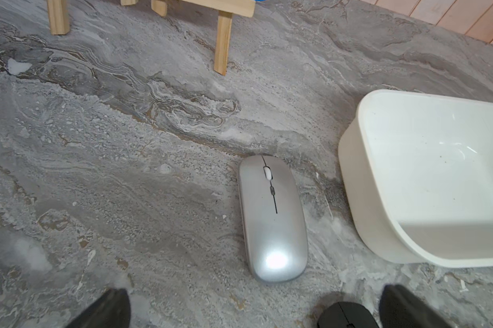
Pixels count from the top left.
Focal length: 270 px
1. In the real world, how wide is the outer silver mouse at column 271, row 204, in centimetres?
5.3cm
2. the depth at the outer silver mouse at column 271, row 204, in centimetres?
23.3cm
